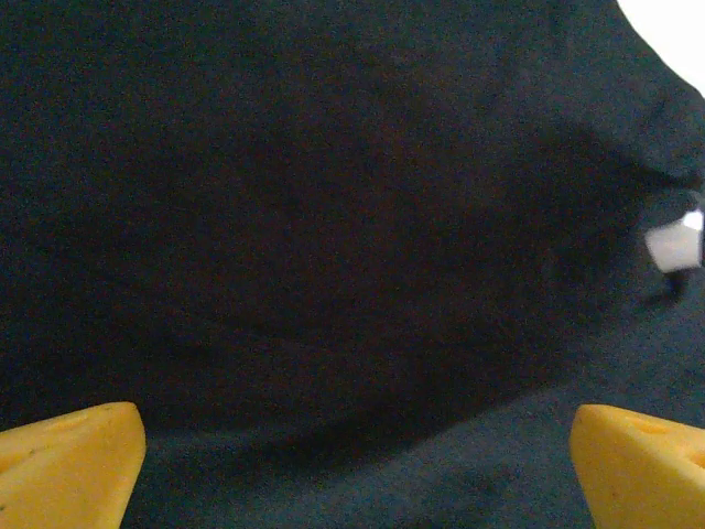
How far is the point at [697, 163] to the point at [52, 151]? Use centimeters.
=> 21.1 centimeters
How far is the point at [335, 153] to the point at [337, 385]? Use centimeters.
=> 7.1 centimeters
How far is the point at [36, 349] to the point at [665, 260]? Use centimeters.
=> 20.1 centimeters
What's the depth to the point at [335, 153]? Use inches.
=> 5.4 inches
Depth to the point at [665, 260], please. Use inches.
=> 6.2 inches
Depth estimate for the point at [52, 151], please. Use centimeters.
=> 11.8 centimeters
